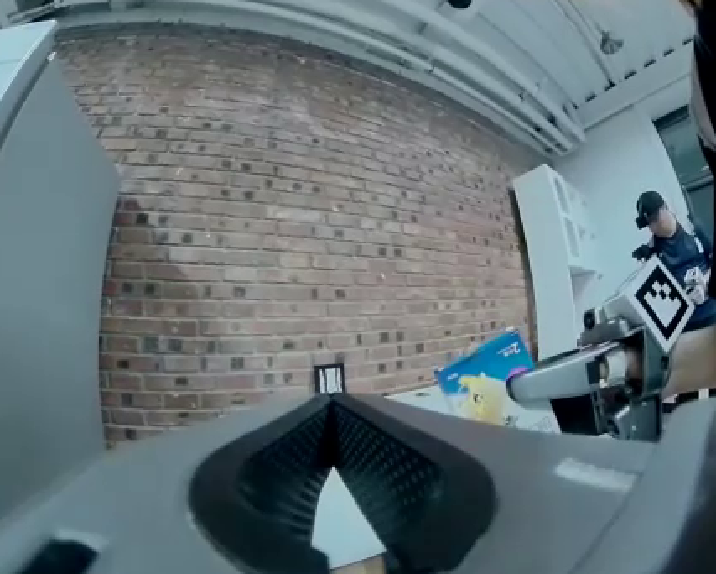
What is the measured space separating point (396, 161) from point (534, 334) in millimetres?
1422

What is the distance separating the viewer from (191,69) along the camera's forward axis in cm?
75.0

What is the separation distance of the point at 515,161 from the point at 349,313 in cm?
196.2

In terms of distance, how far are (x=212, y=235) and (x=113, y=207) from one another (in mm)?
337

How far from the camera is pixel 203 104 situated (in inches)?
30.33

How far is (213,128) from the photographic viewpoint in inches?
30.88

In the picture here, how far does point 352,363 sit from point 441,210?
88.7 centimetres

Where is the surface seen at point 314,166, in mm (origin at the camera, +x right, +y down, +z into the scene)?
(-173, -497, 965)

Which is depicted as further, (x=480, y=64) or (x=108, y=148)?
(x=480, y=64)

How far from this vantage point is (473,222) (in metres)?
1.388

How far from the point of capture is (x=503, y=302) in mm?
1423

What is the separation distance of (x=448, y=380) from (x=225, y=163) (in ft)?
3.204

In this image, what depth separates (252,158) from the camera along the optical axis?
84.7 cm

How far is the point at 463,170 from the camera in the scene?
1.427m

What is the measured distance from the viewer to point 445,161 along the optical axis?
1.359 meters

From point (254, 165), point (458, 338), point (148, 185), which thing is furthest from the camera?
point (458, 338)

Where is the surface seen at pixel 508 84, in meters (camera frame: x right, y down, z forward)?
(1.154, -1.445, 1.417)

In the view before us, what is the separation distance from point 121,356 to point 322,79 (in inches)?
58.69

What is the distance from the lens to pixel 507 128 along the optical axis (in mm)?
1879

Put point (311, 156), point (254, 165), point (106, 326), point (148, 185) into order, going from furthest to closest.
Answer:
point (311, 156) > point (254, 165) > point (148, 185) > point (106, 326)

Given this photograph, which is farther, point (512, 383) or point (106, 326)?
point (106, 326)

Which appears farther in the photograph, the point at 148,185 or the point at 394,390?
the point at 394,390

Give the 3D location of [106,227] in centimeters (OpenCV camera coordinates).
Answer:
(-73.4, -16.9, 51.9)
